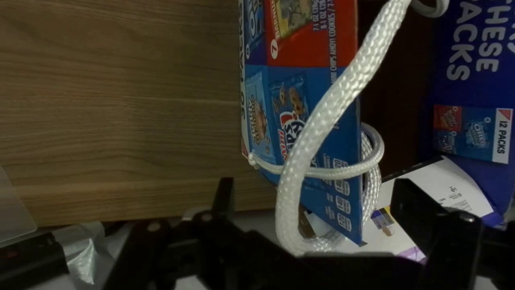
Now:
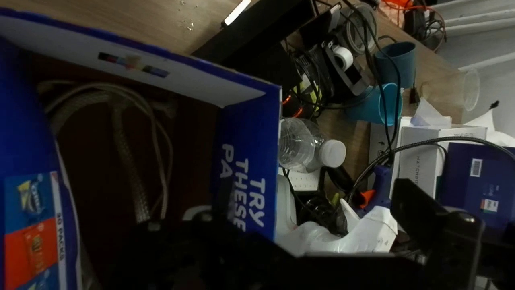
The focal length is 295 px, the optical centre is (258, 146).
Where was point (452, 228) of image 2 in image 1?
on the gripper
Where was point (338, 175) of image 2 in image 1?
out of view
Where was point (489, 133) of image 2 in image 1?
out of view
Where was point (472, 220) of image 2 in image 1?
on the gripper
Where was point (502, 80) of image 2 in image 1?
out of view
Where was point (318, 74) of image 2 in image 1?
out of view
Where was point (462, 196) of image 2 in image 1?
out of view
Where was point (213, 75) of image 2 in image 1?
out of view
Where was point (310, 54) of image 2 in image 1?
out of view
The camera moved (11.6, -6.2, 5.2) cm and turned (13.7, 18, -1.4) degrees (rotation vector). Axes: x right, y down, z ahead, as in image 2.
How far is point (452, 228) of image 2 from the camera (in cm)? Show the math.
Match in image 1: it moves with the camera, so can't triangulate
Estimated depth ≈ 10.6 cm
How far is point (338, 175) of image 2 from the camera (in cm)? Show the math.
Match in image 1: out of view, so can't triangulate
Estimated depth ≈ 52.8 cm
